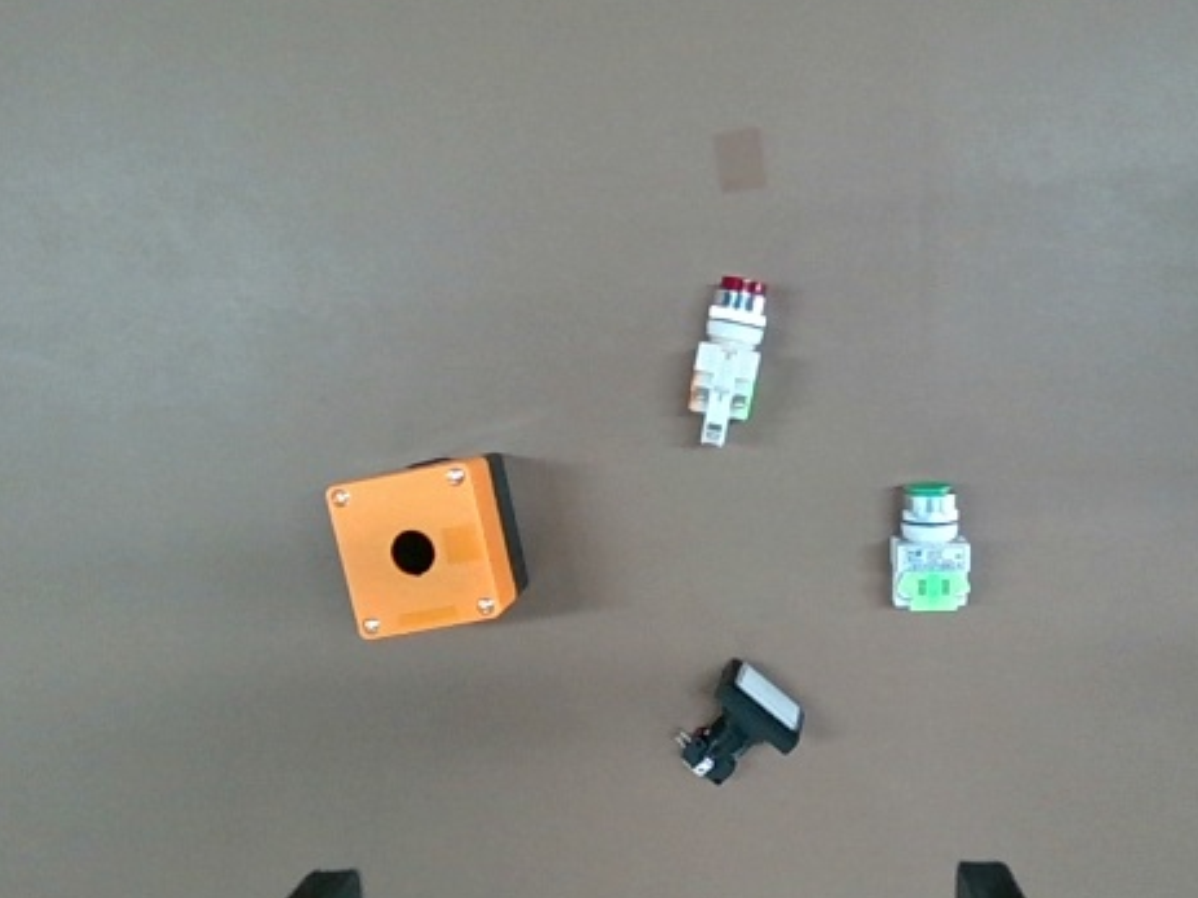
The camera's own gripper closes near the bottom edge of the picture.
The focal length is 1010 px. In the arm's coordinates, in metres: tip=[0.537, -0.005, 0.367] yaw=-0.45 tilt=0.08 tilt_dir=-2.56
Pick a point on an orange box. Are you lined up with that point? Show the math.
Orange box: at (425, 531)
Spot straight below the gripper: (741, 514)
Gap right in the picture ≈ -0.150 m
Gap up in the picture ≈ 0.004 m
Picture right, in the arm's axes = (cos(yaw), sin(yaw)) = (cos(-0.45), sin(-0.45)) = (0.900, -0.435)
Picture up, in the arm's axes = (-sin(yaw), cos(yaw)) = (0.435, 0.900)
Move = gap right * picture right + gap up * picture up = -0.150 * (0.900, -0.435) + 0.004 * (0.435, 0.900) = (-0.133, 0.069) m
Target = tip + move = (0.537, -0.005) + (-0.133, 0.069) = (0.404, 0.064) m
Distance to move = sqrt((-0.133)^2 + 0.069^2) = 0.150 m
Lined up (within 0.02 m)? 0.150 >= 0.02, so no
